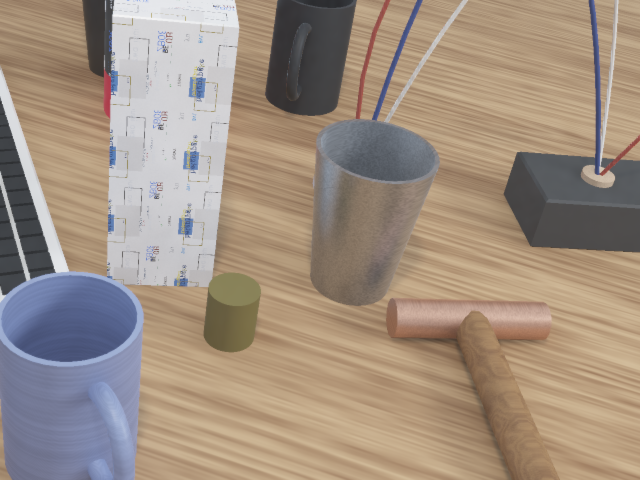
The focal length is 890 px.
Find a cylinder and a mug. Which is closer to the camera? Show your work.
Cylinder: pixel (231, 312), depth ≈ 55.0 cm
Mug: pixel (309, 55), depth ≈ 81.2 cm
Comparison: 55.0 < 81.2
Answer: cylinder
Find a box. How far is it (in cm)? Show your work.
Position in the image: (168, 137)
Edge pixels: (110, 141), (226, 143)
Apparent size = √((226 − 110)² + (143 − 141)²) = 116 px
Actual size ≈ 7.0 cm
Depth = focal length × actual size / apparent size = 890 × 7.0 / 116 = 53.7 cm
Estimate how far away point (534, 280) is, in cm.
68.6
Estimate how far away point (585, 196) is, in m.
0.710
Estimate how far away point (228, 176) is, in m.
0.739
